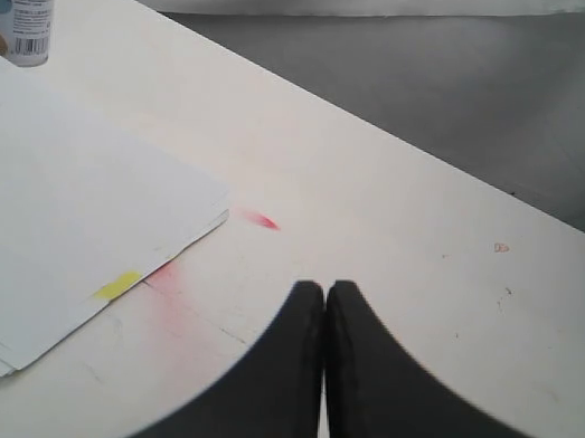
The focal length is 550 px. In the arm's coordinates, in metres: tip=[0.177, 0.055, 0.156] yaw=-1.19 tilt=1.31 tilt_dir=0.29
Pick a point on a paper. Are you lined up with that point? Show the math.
Paper: at (75, 209)
Going straight down, the gripper lands: below the picture
Gap right in the picture ≈ -0.108 m
Gap up in the picture ≈ 0.223 m
Picture right, in the arm's axes = (cos(yaw), sin(yaw)) = (cos(-1.19), sin(-1.19)) = (0.372, -0.928)
Picture up, in the arm's axes = (-sin(yaw), cos(yaw)) = (0.928, 0.372)
Move = gap right · picture right + gap up · picture up = -0.108 · (0.372, -0.928) + 0.223 · (0.928, 0.372) = (0.167, 0.183) m
Target = tip + move = (0.177, 0.055) + (0.167, 0.183) = (0.344, 0.238) m
Distance to move = √(0.167² + 0.183²) = 0.248 m
Lined up (within 0.02 m)? 0.248 ≥ 0.02, so no
